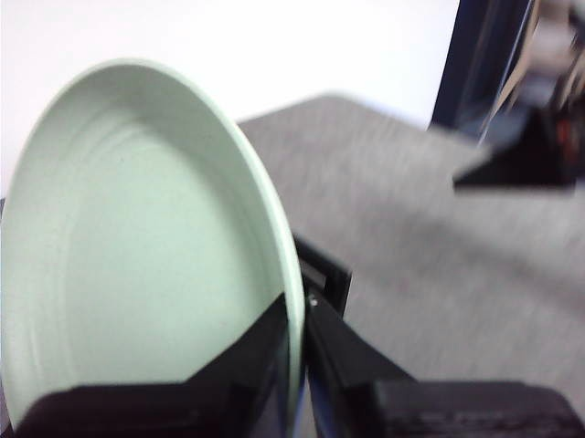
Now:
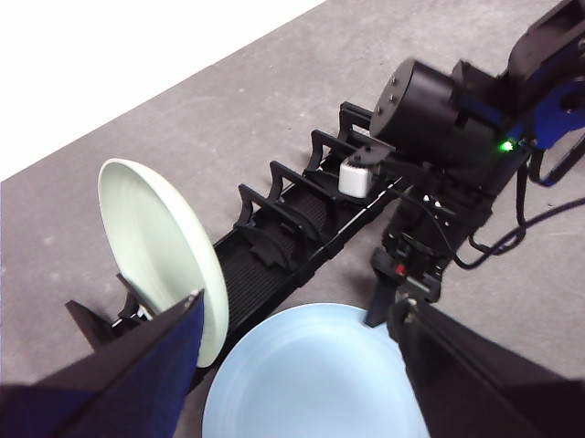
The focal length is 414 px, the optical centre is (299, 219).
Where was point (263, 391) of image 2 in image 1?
out of view
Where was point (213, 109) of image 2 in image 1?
hidden
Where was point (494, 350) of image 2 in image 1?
on the gripper
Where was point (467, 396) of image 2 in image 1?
on the gripper
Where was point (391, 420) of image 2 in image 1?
out of view
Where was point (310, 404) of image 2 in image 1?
out of view
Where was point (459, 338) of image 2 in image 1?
on the gripper
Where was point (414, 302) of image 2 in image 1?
on the gripper
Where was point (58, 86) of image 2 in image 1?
out of view
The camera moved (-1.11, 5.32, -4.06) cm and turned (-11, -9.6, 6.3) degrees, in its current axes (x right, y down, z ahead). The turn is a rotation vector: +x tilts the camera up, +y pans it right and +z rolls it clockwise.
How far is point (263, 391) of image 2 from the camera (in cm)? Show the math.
Match in image 1: out of view, so can't triangulate
Depth ≈ 39.5 cm
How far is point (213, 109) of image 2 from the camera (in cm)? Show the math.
Match in image 1: hidden, so can't triangulate
Depth ≈ 72.8 cm
